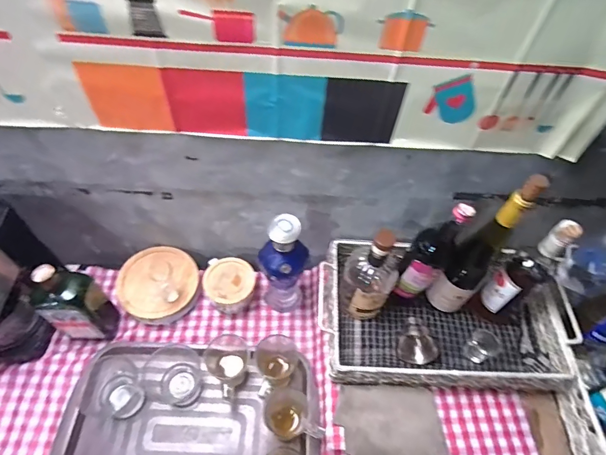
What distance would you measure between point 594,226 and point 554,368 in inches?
10.29

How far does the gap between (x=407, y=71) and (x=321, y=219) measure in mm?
323

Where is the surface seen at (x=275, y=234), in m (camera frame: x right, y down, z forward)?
(-0.043, 0.011, 0.620)

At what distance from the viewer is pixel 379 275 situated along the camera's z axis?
2.244 feet

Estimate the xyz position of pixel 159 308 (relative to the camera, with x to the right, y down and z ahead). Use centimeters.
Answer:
(-27.7, 15.6, 75.3)

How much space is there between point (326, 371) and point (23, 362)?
1.813 ft

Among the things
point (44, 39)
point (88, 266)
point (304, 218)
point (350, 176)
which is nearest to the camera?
point (44, 39)

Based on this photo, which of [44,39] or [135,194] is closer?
[44,39]

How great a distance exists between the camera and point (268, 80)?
0.499 metres

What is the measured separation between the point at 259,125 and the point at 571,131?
1.438ft

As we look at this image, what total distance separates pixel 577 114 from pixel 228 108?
0.471 m

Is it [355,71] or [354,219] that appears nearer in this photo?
[355,71]

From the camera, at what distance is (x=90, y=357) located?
2.400ft

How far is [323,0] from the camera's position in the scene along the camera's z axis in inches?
16.46

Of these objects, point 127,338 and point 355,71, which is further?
point 127,338

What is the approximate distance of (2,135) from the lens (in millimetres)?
583

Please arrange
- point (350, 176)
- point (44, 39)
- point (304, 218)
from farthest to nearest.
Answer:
point (304, 218) → point (350, 176) → point (44, 39)

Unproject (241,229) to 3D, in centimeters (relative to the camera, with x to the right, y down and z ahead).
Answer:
(-12.0, 0.3, 76.1)

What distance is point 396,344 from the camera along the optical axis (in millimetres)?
726

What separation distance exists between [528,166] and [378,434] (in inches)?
19.28

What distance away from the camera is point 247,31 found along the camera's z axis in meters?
0.452

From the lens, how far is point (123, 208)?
0.724 metres

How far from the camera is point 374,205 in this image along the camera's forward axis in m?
0.700
